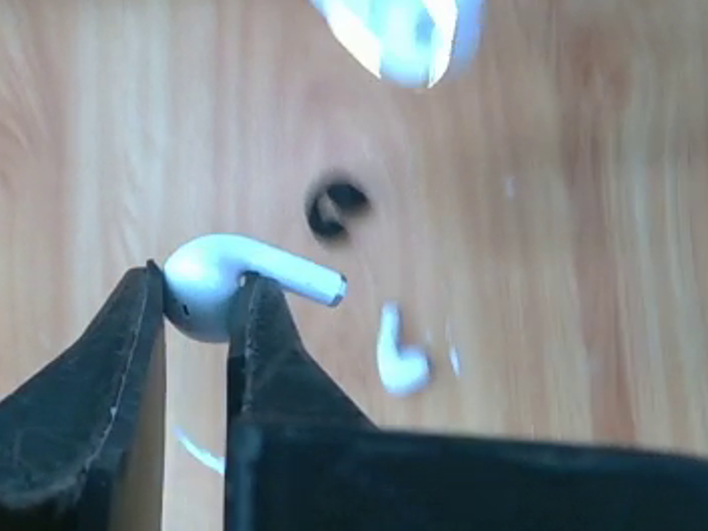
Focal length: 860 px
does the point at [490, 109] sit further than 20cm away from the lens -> yes
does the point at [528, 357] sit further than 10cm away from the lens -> yes
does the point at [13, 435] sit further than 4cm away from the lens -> yes
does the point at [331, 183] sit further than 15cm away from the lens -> yes
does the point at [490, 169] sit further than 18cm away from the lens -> yes
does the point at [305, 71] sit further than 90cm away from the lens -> no
